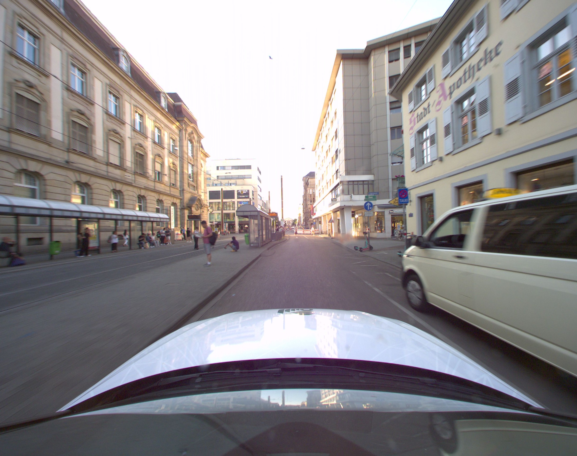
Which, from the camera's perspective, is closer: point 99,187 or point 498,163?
point 498,163

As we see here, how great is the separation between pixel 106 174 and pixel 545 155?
2794 cm

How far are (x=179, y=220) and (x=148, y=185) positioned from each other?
7814mm

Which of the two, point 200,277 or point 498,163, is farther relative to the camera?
point 498,163

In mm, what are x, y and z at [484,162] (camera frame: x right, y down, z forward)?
(7105, -2359, 8002)

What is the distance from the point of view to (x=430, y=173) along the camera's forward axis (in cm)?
1116

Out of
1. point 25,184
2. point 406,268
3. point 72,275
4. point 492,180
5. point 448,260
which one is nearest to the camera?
point 448,260

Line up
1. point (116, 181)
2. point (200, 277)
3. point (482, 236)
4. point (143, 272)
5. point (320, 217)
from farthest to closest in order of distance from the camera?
point (320, 217), point (116, 181), point (143, 272), point (200, 277), point (482, 236)

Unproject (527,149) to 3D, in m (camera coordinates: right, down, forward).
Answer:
(7.13, -2.32, 6.55)

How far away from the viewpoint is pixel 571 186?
1.93 meters

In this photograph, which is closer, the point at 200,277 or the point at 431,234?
the point at 431,234

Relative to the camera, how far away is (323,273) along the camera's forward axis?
23.7ft

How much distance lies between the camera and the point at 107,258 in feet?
39.0

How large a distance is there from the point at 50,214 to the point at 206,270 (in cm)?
925

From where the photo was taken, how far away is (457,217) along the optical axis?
3.52 m

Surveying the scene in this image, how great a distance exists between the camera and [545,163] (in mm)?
6173

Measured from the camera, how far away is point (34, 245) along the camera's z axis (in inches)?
550

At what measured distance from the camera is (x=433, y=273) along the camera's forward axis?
3.53 meters

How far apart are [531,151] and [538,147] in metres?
0.18

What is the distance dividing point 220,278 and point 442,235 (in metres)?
5.31

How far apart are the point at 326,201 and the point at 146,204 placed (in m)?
28.4

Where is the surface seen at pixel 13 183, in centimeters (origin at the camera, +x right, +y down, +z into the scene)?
(-1690, -259, 1307)

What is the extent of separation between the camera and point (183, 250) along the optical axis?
1567 centimetres
